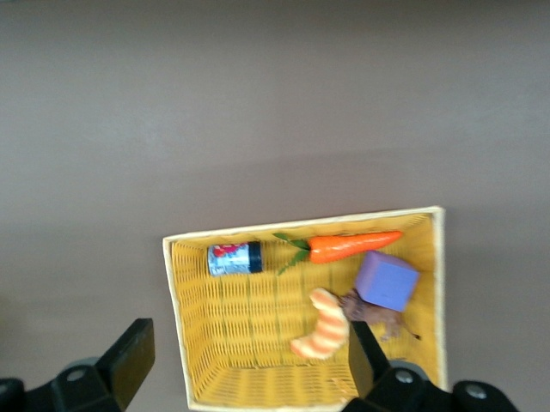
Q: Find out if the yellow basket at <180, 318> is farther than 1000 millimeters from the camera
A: No
